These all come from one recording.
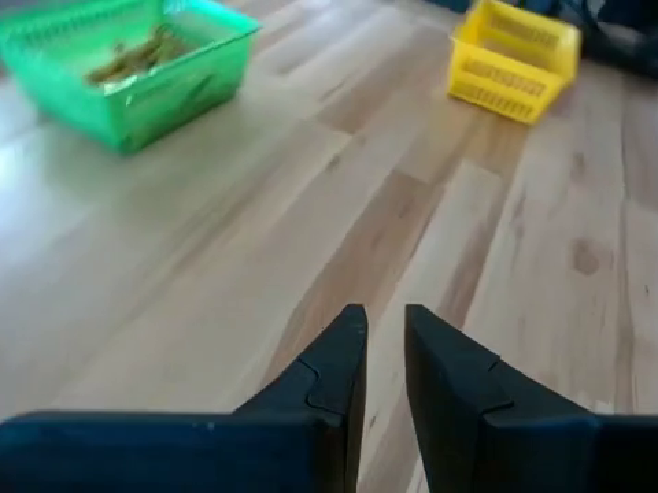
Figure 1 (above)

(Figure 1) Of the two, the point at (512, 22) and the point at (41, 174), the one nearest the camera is the point at (41, 174).
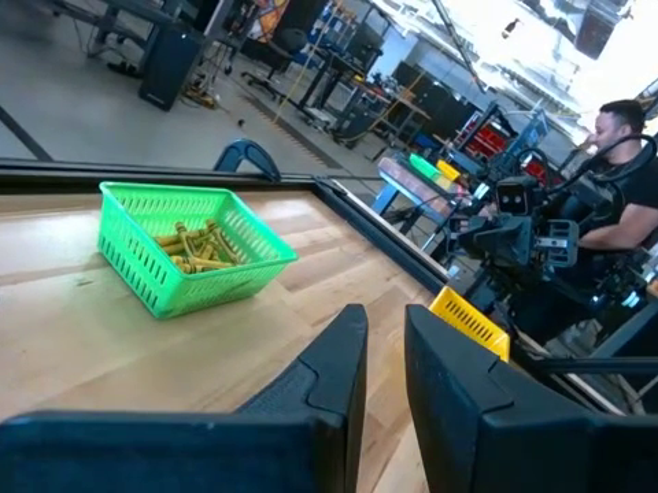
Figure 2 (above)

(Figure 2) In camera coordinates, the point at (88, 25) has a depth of 365.2 cm.
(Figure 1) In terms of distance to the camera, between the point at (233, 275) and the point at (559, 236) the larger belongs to the point at (559, 236).
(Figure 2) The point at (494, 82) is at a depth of 418.3 cm.
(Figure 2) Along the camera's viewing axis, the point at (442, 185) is 194.5 cm out.
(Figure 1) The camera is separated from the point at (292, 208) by 29.7 cm.
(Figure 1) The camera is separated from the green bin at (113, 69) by 35.1 cm.
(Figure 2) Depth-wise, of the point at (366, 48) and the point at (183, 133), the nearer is the point at (183, 133).
